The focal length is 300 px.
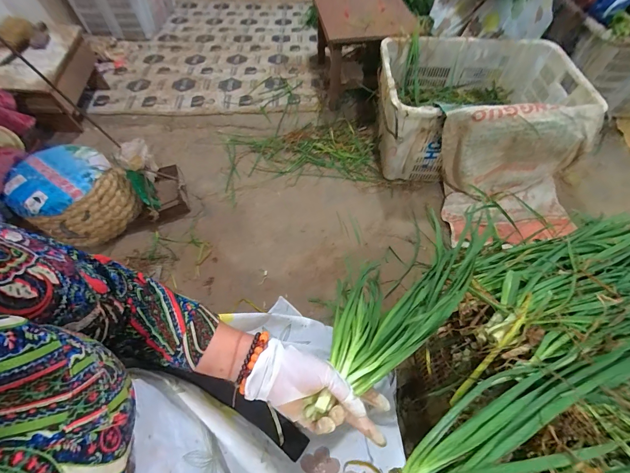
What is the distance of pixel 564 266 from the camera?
0.476 m

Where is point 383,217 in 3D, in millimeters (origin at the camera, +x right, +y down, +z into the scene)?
(275, -75, 1205)

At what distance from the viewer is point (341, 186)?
1228mm

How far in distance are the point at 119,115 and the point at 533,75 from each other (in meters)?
2.048

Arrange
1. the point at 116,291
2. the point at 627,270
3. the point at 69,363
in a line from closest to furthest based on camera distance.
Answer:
the point at 69,363 → the point at 116,291 → the point at 627,270

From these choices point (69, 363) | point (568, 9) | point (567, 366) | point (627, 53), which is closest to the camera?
point (69, 363)

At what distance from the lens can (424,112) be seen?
0.963m

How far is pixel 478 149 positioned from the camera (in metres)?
1.022

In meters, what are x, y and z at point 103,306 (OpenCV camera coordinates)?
(-0.194, 0.064, 0.273)

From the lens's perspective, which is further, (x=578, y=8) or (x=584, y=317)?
(x=578, y=8)

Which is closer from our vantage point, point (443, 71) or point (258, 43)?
point (443, 71)

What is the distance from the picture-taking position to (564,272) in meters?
0.469

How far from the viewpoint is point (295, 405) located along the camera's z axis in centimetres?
33.0

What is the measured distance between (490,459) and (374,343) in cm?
16.0

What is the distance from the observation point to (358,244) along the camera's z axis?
1.076 m

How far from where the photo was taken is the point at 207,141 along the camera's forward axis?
149.9 cm

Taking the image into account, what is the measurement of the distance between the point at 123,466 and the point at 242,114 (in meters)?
1.630

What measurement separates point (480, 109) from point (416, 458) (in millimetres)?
957

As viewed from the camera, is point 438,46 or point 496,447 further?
point 438,46

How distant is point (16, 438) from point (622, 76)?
6.802 ft

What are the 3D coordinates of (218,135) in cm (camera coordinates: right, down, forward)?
(-49.0, -51.0, 151.0)

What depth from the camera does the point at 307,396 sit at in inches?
12.85

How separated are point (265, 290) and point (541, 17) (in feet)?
5.417
